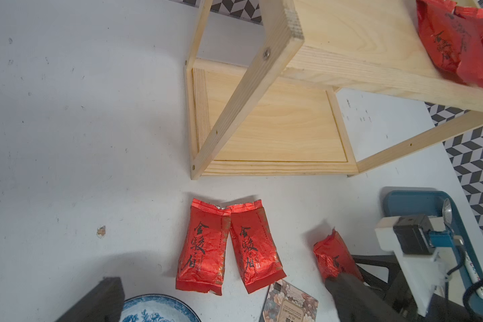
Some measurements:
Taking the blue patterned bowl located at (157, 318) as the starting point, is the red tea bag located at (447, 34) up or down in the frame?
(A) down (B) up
(B)
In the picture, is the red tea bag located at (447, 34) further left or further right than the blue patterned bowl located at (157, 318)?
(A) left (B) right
(B)
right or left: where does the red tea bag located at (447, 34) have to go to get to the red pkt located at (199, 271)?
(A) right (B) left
(B)
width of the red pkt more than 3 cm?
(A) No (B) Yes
(B)
